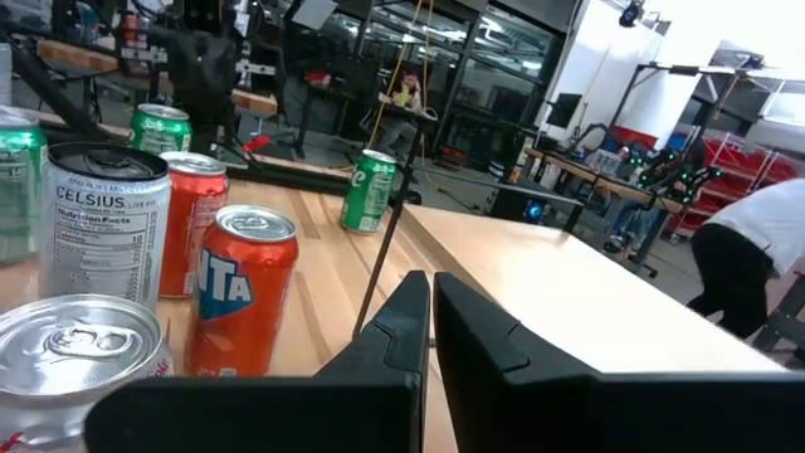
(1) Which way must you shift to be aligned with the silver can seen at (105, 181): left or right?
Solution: left
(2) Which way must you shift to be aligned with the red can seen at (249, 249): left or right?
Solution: left
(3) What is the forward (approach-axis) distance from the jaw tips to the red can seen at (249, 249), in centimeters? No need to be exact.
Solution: 14
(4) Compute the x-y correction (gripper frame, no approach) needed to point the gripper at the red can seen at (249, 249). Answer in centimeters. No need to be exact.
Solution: left 11, down 5
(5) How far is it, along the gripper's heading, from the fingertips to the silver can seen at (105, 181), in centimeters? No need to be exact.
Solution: 9
